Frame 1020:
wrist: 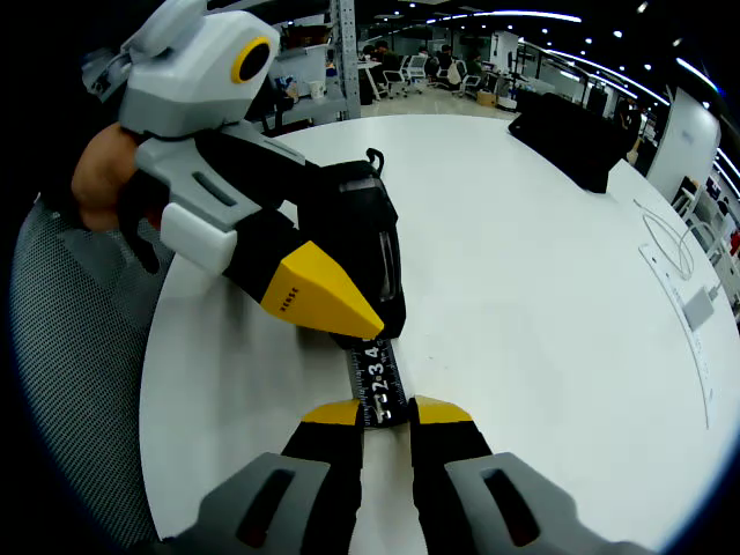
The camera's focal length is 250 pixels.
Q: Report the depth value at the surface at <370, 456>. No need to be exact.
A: 11 centimeters
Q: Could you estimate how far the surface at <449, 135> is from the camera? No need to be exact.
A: 35 centimeters
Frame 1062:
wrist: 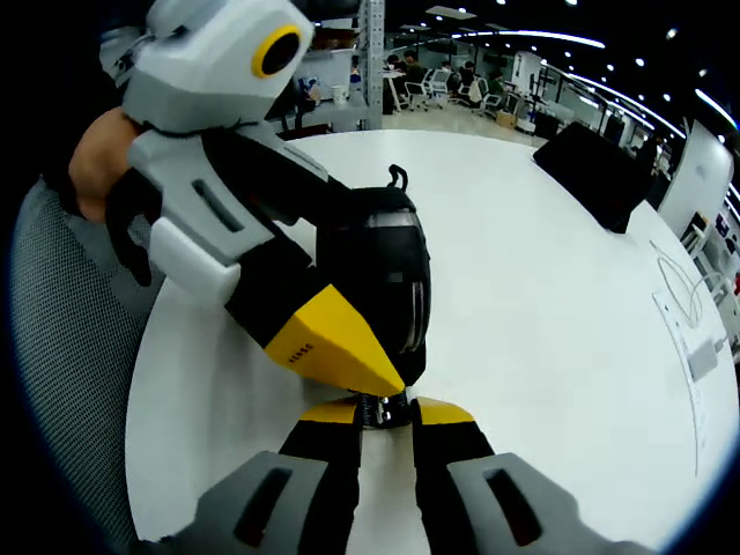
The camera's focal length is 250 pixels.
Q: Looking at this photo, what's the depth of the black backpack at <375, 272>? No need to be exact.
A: 8 centimeters
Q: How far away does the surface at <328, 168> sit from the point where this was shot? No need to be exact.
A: 30 centimeters
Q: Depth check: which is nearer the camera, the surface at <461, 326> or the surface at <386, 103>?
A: the surface at <461, 326>
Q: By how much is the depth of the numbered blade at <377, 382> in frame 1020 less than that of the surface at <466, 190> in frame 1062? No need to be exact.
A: 15 centimeters
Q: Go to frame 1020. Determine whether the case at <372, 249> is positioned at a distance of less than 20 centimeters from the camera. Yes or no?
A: yes
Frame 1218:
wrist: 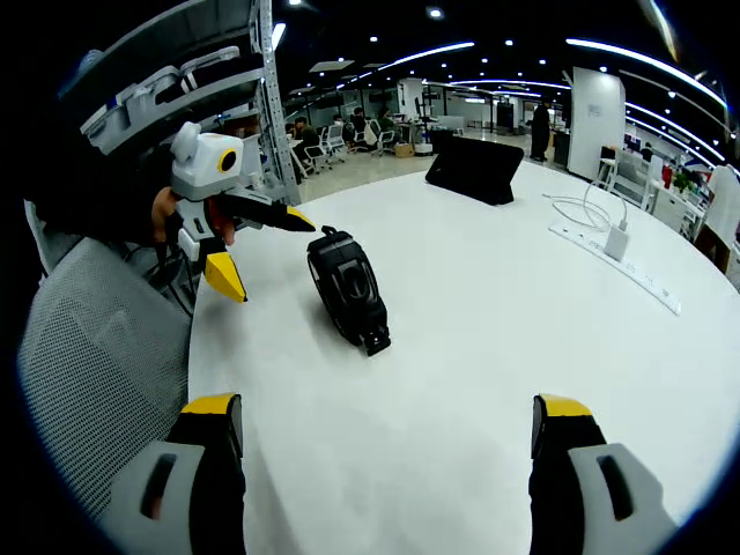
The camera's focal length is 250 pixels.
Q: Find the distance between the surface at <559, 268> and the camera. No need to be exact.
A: 27 centimeters
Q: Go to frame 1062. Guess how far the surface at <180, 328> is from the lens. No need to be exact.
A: 14 centimeters
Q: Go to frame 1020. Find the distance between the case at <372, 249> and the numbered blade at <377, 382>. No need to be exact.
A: 7 centimeters
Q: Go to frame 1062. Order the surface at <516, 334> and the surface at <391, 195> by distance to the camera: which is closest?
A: the surface at <391, 195>
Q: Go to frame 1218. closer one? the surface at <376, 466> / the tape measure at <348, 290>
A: the surface at <376, 466>
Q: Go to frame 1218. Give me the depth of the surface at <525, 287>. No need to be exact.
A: 25 centimeters
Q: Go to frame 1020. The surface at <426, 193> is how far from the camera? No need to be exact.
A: 24 centimeters
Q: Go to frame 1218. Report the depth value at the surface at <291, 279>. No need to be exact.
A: 32 centimeters
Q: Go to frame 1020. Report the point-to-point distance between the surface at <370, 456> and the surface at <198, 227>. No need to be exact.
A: 13 centimeters
